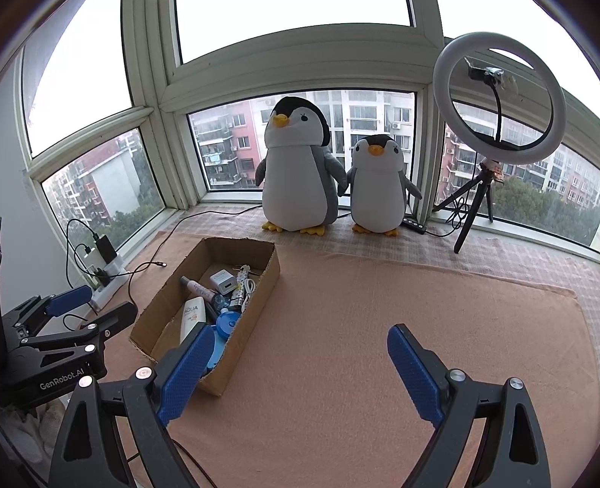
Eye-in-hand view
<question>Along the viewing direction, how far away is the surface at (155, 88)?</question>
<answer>approximately 48.1cm</answer>
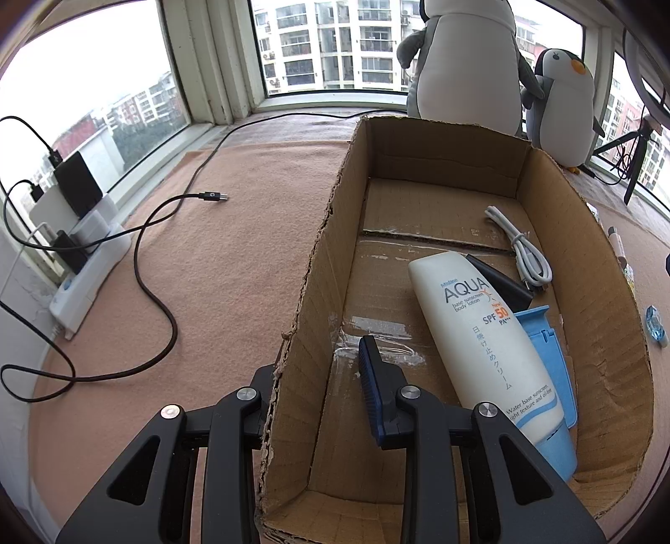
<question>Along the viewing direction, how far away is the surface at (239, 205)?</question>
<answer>approximately 22.6cm</answer>
